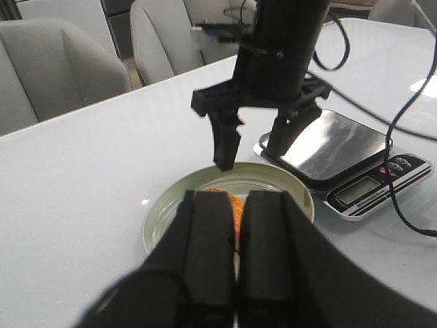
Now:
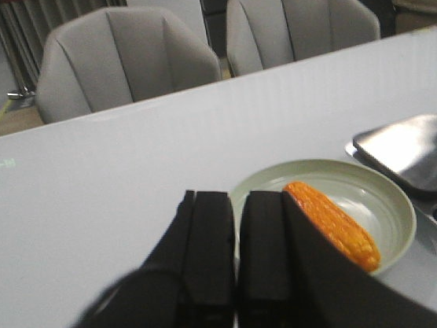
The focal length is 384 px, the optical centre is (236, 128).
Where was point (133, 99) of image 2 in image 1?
[38, 118]
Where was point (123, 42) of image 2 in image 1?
[20, 58]
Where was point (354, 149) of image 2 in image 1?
[261, 149]
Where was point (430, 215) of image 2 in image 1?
[325, 201]
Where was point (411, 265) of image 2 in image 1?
hidden
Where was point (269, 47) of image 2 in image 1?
[178, 51]
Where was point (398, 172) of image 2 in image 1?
[297, 166]
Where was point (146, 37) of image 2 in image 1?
[46, 51]
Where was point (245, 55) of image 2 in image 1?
[154, 61]
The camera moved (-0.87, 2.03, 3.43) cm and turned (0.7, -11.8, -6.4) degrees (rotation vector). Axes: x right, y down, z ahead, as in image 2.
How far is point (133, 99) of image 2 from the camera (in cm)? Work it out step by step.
Match in image 1: (38, 118)
Lens distortion: small
Corrected for the turn = (38, 118) rotated by (-0.7, 11.8, 6.4) degrees = (131, 107)
Shift in y = 107 - 99 = 8 px, too small to triangulate
Depth by eye: about 114.4 cm
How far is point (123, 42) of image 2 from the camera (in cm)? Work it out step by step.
Match in image 1: (20, 58)
Lens distortion: small
Corrected for the turn = (20, 58) rotated by (-0.7, 11.8, 6.4) degrees = (123, 51)
Shift in y = 51 - 42 = 9 px, too small to triangulate
Depth by eye: about 111.2 cm
